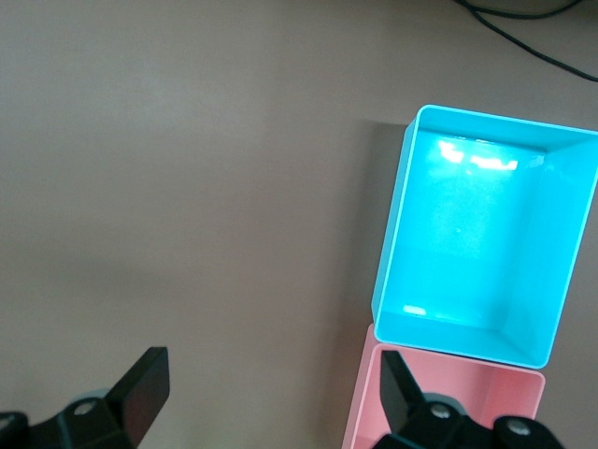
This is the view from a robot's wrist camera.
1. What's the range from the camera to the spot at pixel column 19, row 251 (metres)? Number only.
0.605
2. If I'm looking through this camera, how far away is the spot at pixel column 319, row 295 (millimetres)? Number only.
594
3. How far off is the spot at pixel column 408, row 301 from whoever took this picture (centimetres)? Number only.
59.2
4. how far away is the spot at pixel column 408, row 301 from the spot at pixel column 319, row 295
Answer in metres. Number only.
0.147
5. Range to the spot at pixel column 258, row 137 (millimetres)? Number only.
565
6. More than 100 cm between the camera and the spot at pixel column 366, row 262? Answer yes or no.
No.
